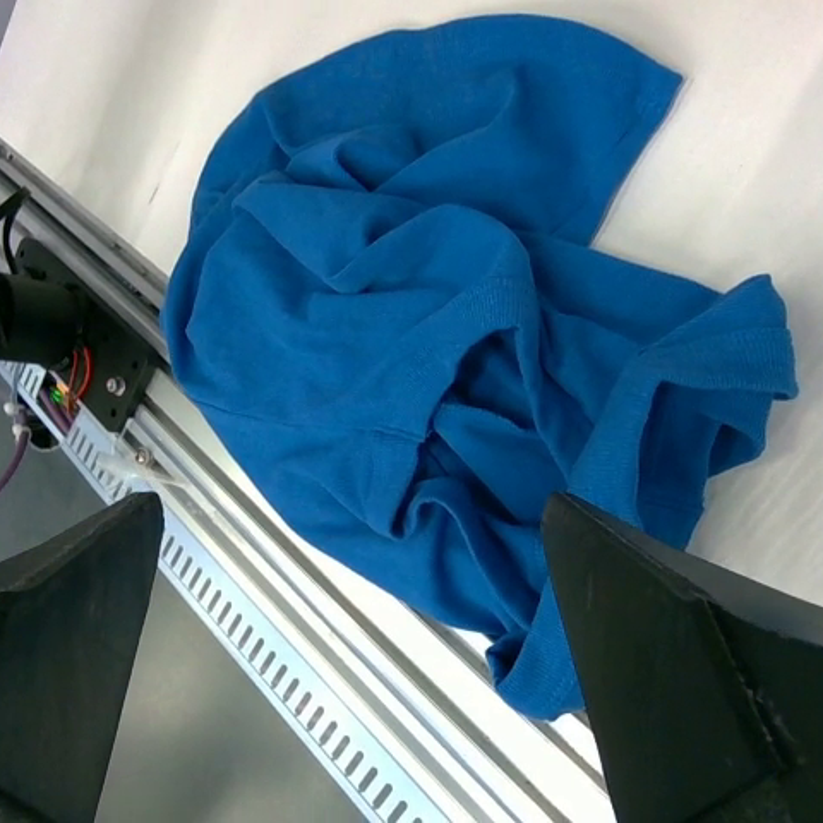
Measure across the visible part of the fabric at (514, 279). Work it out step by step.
Physical span ≈ 28.1 cm
Edges: (307, 537), (678, 77)
Span in pixels = √((678 - 307)² + (537 - 77)²) = 591 px
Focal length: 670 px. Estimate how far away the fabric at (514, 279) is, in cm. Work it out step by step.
Depth = focal length × physical span / span in pixels = 670 × 28.1 / 591 = 31.9 cm
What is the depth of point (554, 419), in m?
0.285
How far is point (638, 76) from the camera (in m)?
0.291
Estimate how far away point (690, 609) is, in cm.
8.5
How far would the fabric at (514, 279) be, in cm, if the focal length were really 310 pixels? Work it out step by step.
Depth = focal length × physical span / span in pixels = 310 × 28.1 / 591 = 14.7 cm
